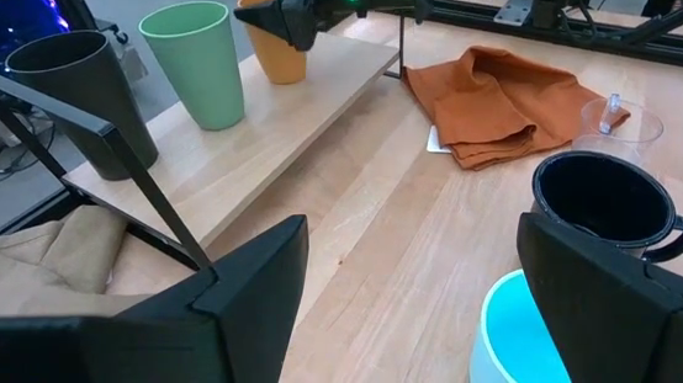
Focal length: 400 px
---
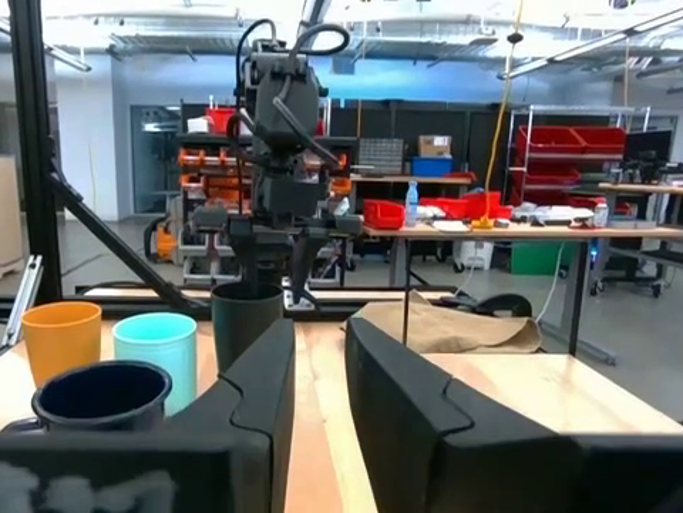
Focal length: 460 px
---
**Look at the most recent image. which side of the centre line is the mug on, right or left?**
left

